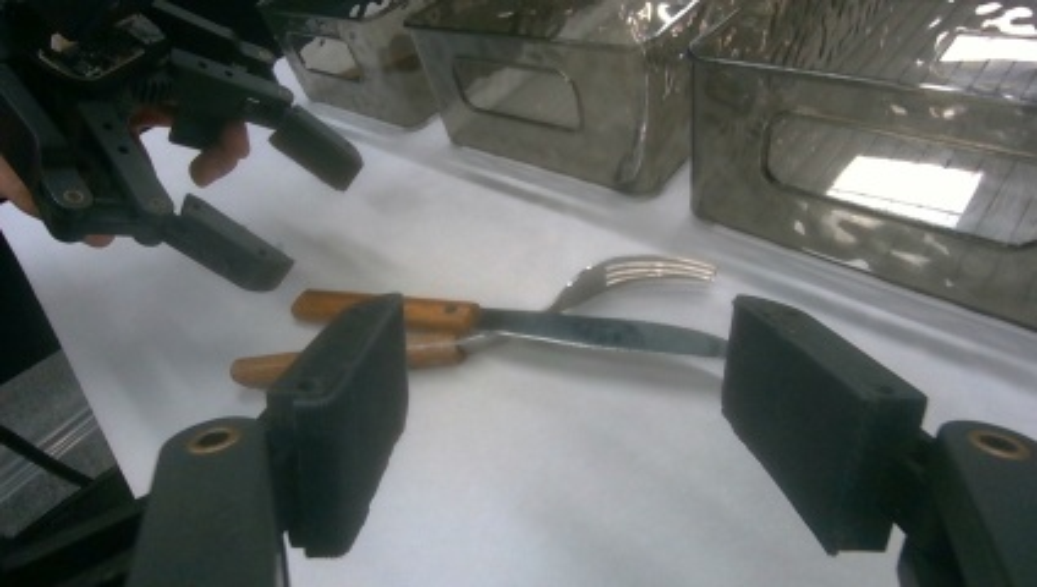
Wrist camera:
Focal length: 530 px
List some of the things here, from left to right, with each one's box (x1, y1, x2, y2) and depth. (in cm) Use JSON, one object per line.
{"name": "knife with wooden handle", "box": [235, 291, 726, 382], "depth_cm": 21.2}
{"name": "clear gray plastic bin", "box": [259, 0, 438, 127], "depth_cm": 34.3}
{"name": "clear gray plastic bin", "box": [406, 0, 734, 193], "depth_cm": 23.2}
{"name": "clear gray plastic bin", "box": [690, 0, 1037, 328], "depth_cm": 16.4}

